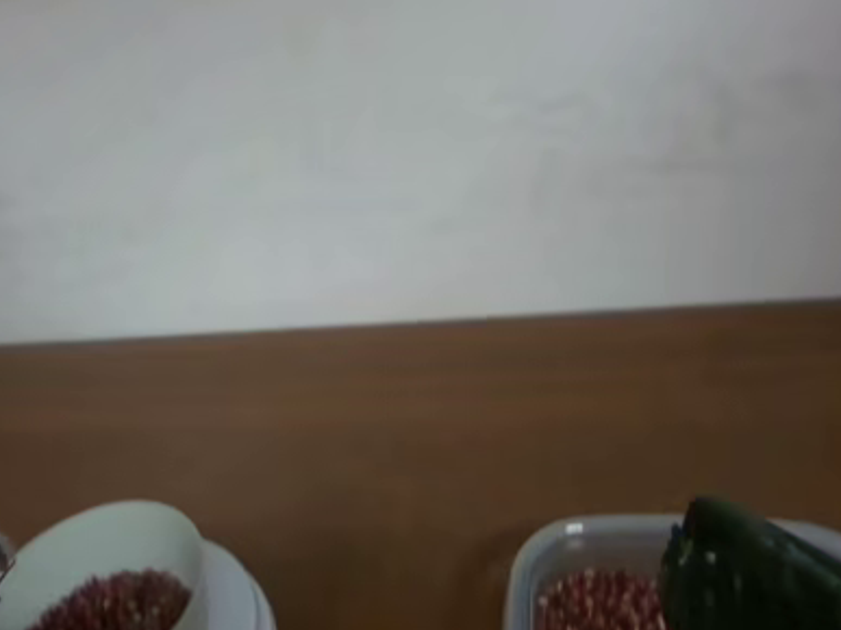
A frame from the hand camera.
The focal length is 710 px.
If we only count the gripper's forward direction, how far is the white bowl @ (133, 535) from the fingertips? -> approx. 9.0 inches
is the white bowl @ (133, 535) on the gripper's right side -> no
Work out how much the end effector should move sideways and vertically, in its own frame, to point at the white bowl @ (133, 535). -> left by 4.7 inches, then down by 9.3 inches
